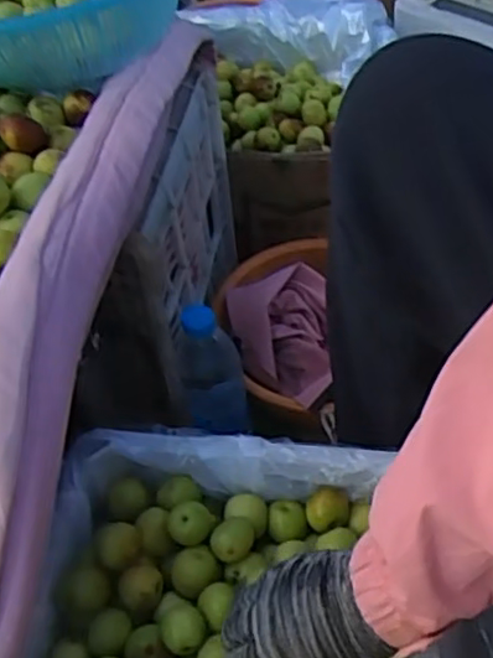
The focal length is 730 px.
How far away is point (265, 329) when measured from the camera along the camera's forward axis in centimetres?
83.4

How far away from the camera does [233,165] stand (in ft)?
2.92

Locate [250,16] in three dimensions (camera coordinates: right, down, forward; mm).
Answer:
(8, -481, 1125)

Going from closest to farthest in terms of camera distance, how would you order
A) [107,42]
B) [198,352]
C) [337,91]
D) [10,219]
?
[10,219] < [107,42] < [198,352] < [337,91]

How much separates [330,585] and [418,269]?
0.641 feet

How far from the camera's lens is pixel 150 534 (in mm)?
565

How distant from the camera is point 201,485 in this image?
59.8cm

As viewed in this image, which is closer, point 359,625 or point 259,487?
point 359,625

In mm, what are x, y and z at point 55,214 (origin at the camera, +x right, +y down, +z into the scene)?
(-135, -81, 530)

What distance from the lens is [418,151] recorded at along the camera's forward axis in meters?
0.45

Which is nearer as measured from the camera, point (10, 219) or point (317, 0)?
point (10, 219)

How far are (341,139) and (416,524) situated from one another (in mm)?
242

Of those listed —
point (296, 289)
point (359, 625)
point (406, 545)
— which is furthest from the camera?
point (296, 289)

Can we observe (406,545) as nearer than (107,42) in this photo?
Yes

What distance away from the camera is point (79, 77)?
2.117 feet

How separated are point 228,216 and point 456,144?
53.0cm

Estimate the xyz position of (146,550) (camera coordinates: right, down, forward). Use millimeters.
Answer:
(-75, 168, 565)

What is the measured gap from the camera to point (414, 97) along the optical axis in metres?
0.46

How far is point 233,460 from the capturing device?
575 mm

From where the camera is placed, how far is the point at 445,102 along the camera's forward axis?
0.46 m

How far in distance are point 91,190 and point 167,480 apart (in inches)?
9.25

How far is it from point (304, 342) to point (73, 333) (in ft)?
1.18

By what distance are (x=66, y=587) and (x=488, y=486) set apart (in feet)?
1.03
